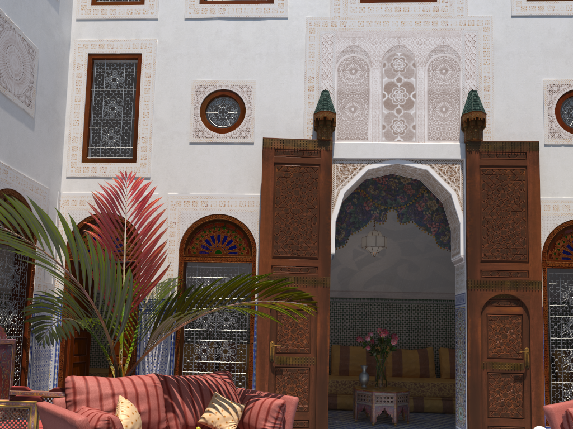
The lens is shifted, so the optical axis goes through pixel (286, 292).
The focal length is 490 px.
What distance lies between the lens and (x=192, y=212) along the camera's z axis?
409 cm

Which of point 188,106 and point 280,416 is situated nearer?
point 280,416

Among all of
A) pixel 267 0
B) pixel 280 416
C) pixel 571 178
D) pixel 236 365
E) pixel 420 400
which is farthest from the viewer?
pixel 236 365

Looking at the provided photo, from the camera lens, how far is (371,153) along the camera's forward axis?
4.05 metres

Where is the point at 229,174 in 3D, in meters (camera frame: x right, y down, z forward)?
(-0.48, -0.99, 4.11)

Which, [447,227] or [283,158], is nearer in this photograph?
[283,158]

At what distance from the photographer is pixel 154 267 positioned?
10.3 ft

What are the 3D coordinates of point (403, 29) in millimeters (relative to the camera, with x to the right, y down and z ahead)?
(985, -2216, 4139)

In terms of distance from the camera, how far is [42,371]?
3920 millimetres

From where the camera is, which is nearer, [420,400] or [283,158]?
[283,158]

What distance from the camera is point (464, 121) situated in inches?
156

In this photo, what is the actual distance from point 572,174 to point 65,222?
380 cm

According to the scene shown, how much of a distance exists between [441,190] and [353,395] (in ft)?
7.19

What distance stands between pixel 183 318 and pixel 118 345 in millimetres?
1470

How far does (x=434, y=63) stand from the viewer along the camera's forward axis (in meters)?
4.10

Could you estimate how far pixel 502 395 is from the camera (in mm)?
3797

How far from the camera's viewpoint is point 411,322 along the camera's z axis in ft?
20.4

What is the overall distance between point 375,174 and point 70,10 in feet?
9.89

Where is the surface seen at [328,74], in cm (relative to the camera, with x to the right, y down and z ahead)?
(36, -184, 414)

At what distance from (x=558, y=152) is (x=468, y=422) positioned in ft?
7.58

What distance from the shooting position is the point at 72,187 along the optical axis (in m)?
4.16

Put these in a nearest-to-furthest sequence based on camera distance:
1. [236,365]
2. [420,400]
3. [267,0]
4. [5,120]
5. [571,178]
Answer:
[5,120], [571,178], [267,0], [420,400], [236,365]

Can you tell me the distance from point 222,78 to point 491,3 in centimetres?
235
